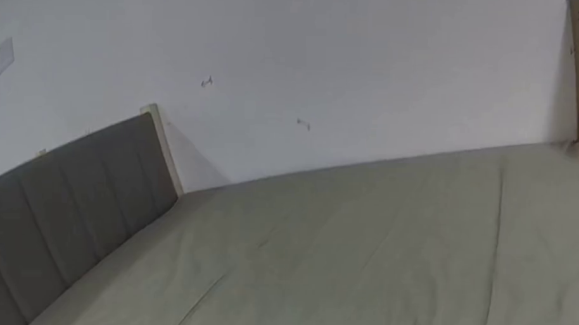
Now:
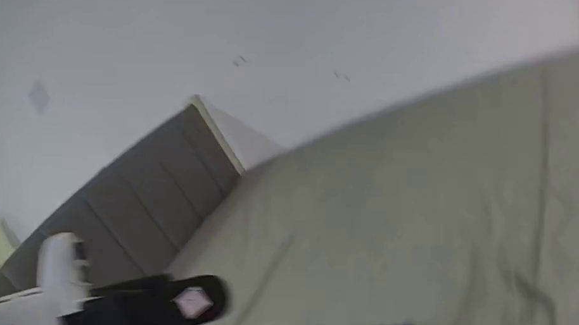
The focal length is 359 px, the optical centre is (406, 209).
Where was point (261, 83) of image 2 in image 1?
[223, 111]
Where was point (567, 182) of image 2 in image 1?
[516, 272]
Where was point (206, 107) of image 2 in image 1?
[161, 118]
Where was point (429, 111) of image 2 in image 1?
[384, 179]
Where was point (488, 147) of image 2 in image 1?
[440, 225]
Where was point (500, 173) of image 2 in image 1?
[449, 253]
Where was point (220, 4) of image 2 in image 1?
[207, 19]
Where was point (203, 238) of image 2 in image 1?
[127, 254]
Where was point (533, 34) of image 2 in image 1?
[498, 124]
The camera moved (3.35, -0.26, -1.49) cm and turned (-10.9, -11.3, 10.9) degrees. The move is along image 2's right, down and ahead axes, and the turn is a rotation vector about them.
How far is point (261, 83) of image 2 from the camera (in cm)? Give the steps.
In image 1: (223, 111)
Lens distortion: too large to triangulate
Depth by eye ≈ 121.1 cm
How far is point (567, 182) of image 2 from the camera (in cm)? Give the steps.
In image 1: (516, 272)
Lens distortion: too large to triangulate
Depth by eye ≈ 51.0 cm
